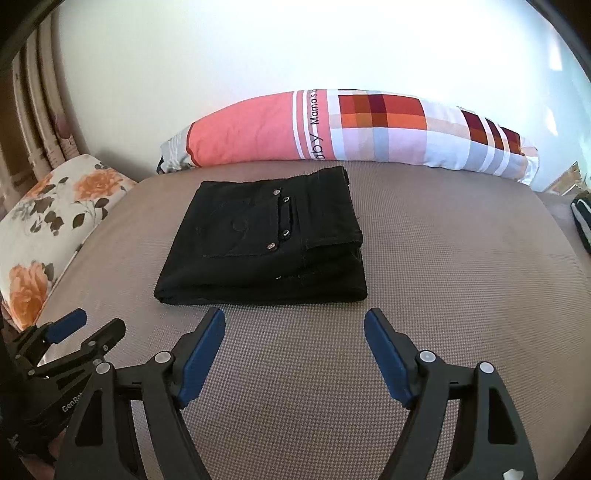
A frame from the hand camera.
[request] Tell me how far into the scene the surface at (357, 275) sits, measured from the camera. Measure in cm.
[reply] 23.1 centimeters
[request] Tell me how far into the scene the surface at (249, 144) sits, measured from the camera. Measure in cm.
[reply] 46.7 centimeters
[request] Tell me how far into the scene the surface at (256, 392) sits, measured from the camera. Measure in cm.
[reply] 17.8 centimeters
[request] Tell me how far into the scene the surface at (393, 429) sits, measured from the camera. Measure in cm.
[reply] 13.5 centimeters
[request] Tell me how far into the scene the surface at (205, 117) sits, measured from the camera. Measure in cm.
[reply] 49.2 centimeters
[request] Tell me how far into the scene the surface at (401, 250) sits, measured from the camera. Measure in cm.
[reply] 27.0 centimeters
